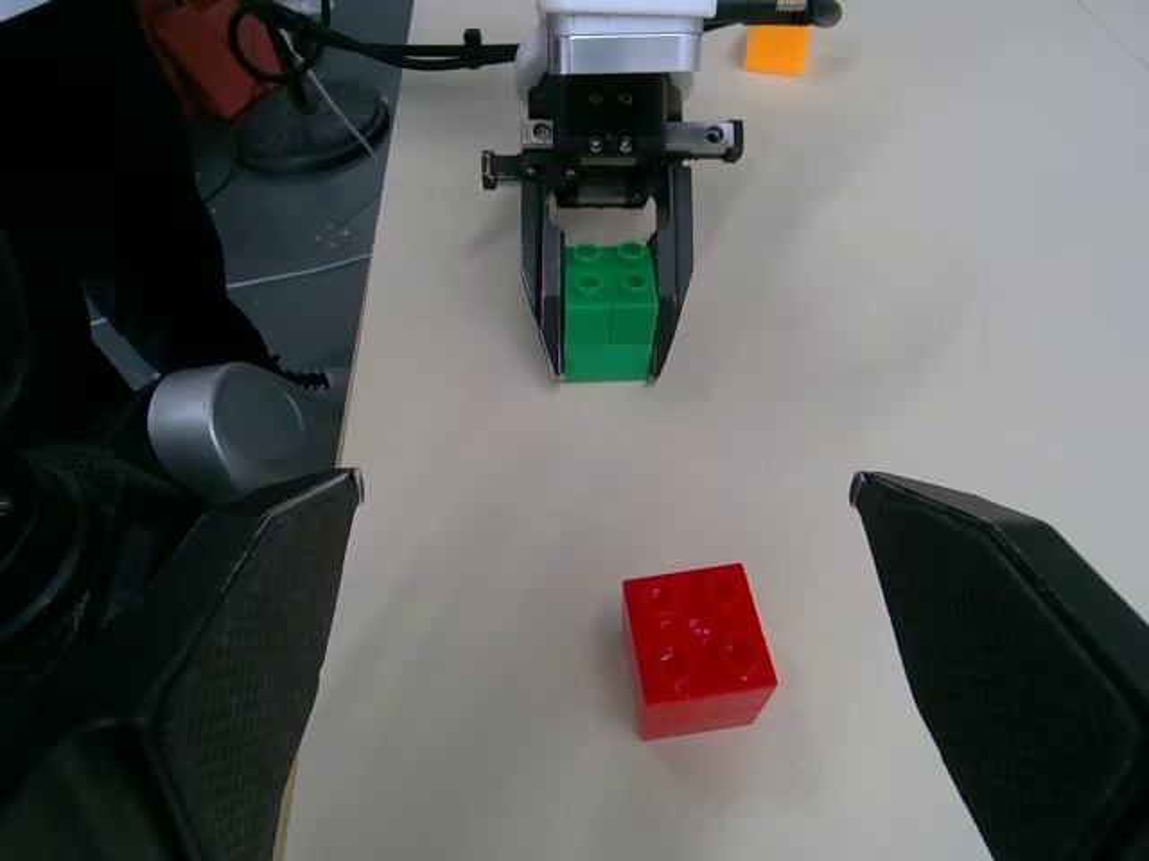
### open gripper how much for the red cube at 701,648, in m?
I'd say 0.030 m.

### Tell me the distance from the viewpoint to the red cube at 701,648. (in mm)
I'd say 156 mm.

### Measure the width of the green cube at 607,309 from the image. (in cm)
Looks like 2.9 cm.

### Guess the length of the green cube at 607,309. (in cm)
around 4.6 cm

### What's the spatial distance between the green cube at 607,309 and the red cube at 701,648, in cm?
I get 10.9 cm.

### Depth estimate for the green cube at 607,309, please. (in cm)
Close to 22.1 cm.

